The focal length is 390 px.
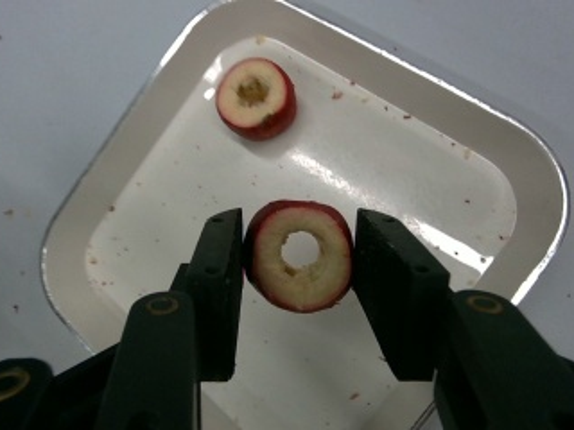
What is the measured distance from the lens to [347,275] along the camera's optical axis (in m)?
0.08

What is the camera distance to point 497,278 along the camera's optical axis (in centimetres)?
12.5

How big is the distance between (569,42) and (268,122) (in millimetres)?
108

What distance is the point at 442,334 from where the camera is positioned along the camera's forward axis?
0.232 ft

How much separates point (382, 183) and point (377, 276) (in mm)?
65

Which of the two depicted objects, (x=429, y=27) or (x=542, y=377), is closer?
(x=542, y=377)

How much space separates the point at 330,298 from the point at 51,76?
19.2 cm

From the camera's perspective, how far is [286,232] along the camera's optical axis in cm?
8.5

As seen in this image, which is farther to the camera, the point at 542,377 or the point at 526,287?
the point at 526,287

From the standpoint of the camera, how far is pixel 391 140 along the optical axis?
0.14 metres

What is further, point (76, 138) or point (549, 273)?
point (76, 138)

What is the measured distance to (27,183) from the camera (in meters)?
0.18

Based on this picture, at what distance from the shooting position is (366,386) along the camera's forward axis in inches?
5.31

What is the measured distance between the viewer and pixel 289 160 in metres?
0.15

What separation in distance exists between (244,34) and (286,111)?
4.9cm

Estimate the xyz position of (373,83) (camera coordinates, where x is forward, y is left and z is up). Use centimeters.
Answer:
(14.6, -3.2, 4.9)

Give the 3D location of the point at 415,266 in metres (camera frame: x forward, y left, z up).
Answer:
(0.072, -0.023, -0.009)

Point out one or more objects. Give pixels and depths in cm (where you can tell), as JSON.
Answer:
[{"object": "tray", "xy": [535, 180], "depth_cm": 12.4}, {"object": "ring-shaped red fruit slice", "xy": [300, 257]}]
